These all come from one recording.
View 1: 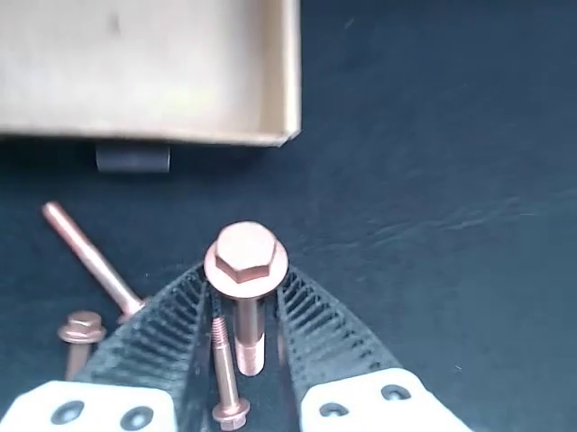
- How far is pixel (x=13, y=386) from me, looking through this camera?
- Roughly 193 mm
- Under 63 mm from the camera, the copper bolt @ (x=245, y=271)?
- No
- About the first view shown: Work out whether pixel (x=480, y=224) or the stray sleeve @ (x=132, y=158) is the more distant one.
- Pixel (x=480, y=224)
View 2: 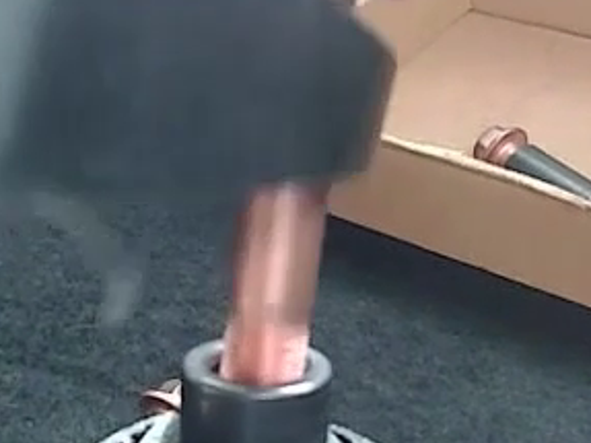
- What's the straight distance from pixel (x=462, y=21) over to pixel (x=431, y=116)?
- Roughly 73 mm
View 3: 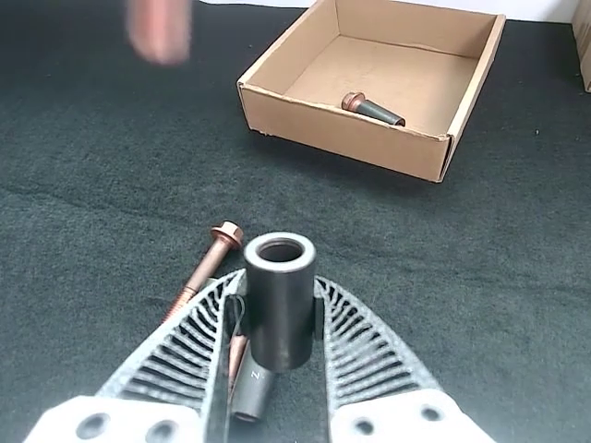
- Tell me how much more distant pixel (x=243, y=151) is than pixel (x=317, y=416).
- Roughly 127 mm
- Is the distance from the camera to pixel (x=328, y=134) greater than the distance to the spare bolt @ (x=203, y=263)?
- Yes
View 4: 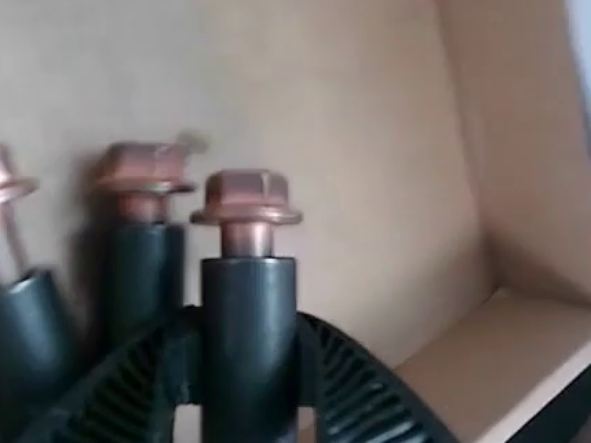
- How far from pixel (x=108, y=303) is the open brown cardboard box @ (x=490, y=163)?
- Roughly 126 mm
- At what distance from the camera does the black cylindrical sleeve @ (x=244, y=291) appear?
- Roughly 112 mm
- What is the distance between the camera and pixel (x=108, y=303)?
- Roughly 129 mm
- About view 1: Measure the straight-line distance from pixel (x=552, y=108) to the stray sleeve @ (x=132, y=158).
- Roughly 248 mm
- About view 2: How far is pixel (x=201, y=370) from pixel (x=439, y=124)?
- Roughly 256 mm
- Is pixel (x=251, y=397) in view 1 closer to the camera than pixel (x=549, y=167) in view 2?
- Yes
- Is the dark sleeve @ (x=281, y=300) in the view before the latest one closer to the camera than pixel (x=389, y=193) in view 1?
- Yes
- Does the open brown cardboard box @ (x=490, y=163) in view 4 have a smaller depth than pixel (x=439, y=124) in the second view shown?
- Yes
